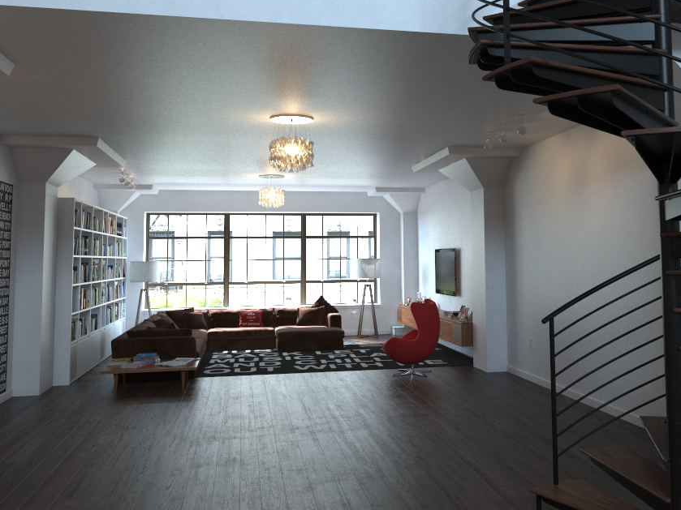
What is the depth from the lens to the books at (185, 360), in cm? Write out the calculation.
Edge pixels: (174, 360), (199, 360)
Real span across the line of sight ≈ 32.7 cm
Span in pixels = 199 - 174 = 25 px
Focal length ≈ 720 px
Distance from the camera = focal length · real span / span in pixels = 720 · 32.7 / 25 = 941.8 cm
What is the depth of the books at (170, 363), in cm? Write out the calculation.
Edge pixels: (154, 364), (191, 361)
Real span across the line of sight ≈ 47.1 cm
Span in pixels = √((191 - 154)² + (364 - 361)²) = 37 px
Distance from the camera = focal length · real span / span in pixels = 720 · 47.1 / 37 = 916.5 cm
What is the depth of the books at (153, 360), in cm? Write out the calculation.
Edge pixels: (134, 360), (160, 358)
Real span across the line of sight ≈ 33.6 cm
Span in pixels = √((160 - 134)² + (360 - 358)²) = 26 px
Distance from the camera = focal length · real span / span in pixels = 720 · 33.6 / 26 = 930.5 cm
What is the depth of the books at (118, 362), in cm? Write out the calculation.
Edge pixels: (107, 362), (132, 362)
Real span across the line of sight ≈ 31.3 cm
Span in pixels = 132 - 107 = 25 px
Distance from the camera = focal length · real span / span in pixels = 720 · 31.3 / 25 = 901.4 cm
